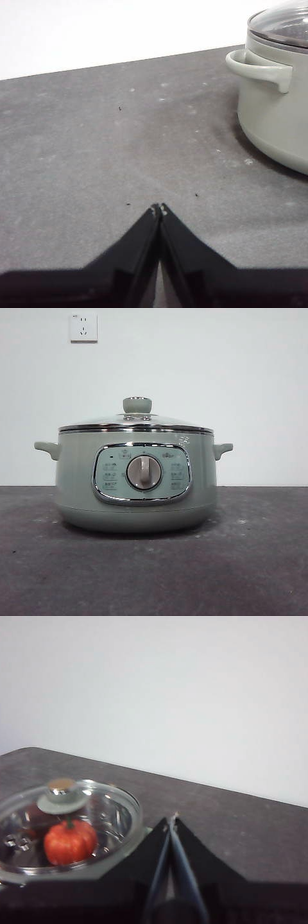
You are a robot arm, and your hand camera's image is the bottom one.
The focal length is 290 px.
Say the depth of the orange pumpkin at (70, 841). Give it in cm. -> roughly 46.1 cm
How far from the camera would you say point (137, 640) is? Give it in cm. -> roughly 79.4 cm
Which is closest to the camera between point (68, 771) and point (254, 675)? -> point (254, 675)
